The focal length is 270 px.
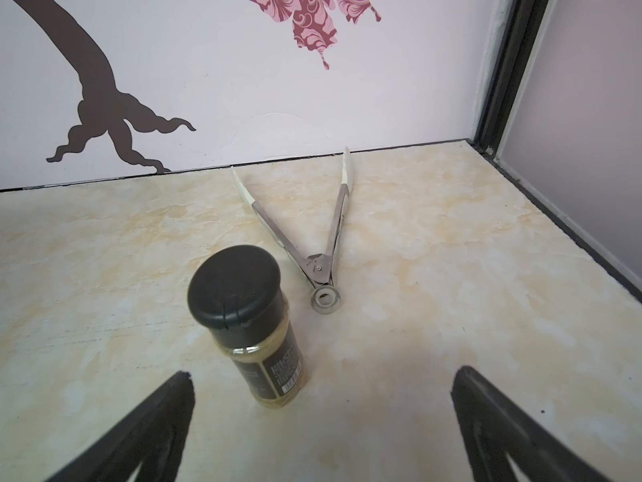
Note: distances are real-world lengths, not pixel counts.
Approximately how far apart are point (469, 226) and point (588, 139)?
170mm

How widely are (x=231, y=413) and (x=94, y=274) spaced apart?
218mm

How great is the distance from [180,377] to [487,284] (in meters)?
0.24

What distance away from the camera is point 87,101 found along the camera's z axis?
406mm

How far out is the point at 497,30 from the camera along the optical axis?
1.244 feet

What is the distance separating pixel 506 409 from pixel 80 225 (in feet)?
1.50

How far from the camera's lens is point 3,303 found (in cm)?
26.7

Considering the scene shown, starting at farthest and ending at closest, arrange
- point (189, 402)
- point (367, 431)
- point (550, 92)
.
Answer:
point (550, 92), point (367, 431), point (189, 402)

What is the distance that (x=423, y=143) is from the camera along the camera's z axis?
47.2 cm

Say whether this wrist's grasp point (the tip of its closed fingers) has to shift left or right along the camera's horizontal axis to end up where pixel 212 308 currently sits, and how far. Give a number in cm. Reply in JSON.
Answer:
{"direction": "left", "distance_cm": 4.4}

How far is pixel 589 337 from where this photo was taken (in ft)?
0.64

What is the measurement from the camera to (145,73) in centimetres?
39.1

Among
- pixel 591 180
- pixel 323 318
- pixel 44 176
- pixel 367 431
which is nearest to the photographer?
pixel 367 431

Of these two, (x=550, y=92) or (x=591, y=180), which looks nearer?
(x=591, y=180)

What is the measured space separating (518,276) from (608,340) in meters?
0.07

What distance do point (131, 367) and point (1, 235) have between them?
0.32 meters

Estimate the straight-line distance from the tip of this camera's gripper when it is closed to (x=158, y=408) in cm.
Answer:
4.9

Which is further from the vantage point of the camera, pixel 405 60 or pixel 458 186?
pixel 405 60

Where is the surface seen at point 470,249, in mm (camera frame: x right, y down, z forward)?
(146, 7, 264)

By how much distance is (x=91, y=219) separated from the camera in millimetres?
357

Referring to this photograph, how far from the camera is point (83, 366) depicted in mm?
214

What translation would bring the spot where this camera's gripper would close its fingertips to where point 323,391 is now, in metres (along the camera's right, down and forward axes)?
(0.002, 0.048, 0.090)

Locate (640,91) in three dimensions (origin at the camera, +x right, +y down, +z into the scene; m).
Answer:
(0.297, -0.130, 0.243)

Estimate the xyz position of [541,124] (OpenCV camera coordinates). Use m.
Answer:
(0.300, -0.149, 0.359)

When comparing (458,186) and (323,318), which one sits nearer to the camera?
(323,318)

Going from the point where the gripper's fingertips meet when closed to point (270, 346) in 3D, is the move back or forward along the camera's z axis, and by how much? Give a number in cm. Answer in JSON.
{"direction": "forward", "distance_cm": 3.9}

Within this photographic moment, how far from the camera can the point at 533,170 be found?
1.258ft
